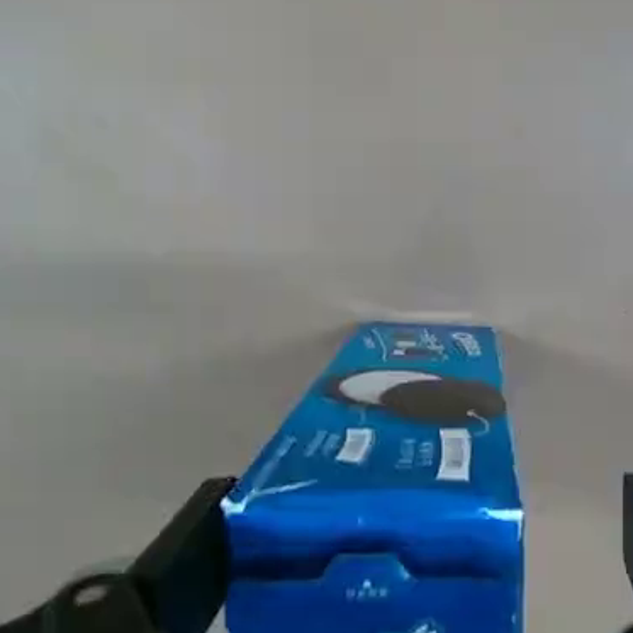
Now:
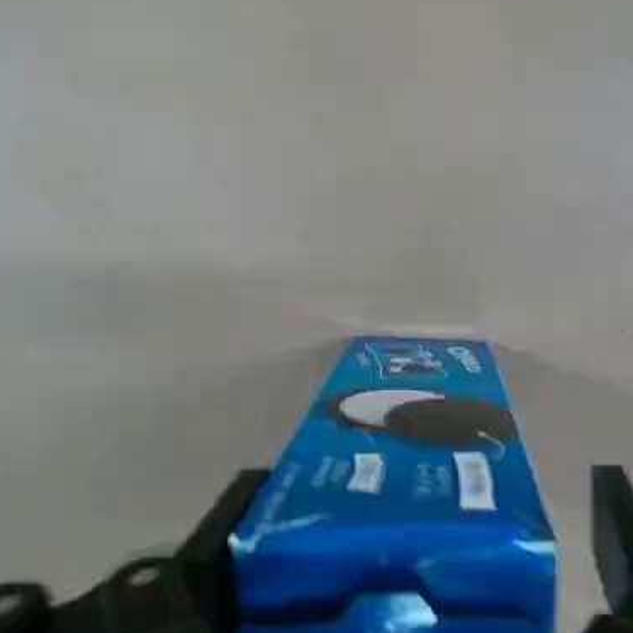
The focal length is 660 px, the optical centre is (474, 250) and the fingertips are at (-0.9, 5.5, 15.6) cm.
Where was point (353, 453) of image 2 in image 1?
[346, 428]
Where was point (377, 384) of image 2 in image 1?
[379, 365]
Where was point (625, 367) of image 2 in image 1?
[627, 355]
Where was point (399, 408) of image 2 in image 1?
[396, 387]
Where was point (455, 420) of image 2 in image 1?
[447, 399]
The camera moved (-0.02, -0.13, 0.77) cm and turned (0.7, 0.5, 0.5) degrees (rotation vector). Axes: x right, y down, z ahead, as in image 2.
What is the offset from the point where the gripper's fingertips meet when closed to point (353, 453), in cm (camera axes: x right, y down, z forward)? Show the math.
Match in image 1: (346, 428)
Lens distortion: too large to triangulate
Depth: about 16.4 cm
Right of the camera = (x - centre x) * depth / focal length = (353 - 474) * 16.4 / 660 = -3.0 cm
Down from the camera = (y - centre y) * depth / focal length = (453 - 250) * 16.4 / 660 = 5.0 cm
Offset = (right, down, depth) - fingertips = (-3.0, 5.0, 16.4) - (-0.9, 5.5, 15.6) = (-2.1, -0.5, 0.8) cm
Is that point where the fingertips would close? maybe
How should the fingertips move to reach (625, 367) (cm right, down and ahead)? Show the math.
Match in image 1: (627, 355)
Lens distortion: small
Without the rotation = (627, 355) rotated by (-0.7, -0.5, -0.5) degrees = (622, 362)
Disparity in y = 362 - 367 = -5 px, too small to triangulate
Depth: about 29.4 cm
Right of the camera = (x - centre x) * depth / focal length = (625 - 474) * 29.4 / 660 = 6.7 cm
Down from the camera = (y - centre y) * depth / focal length = (367 - 250) * 29.4 / 660 = 5.2 cm
Offset = (right, down, depth) - fingertips = (6.7, 5.2, 29.4) - (-0.9, 5.5, 15.6) = (7.6, -0.3, 13.8) cm
Is that point where the fingertips would close? no
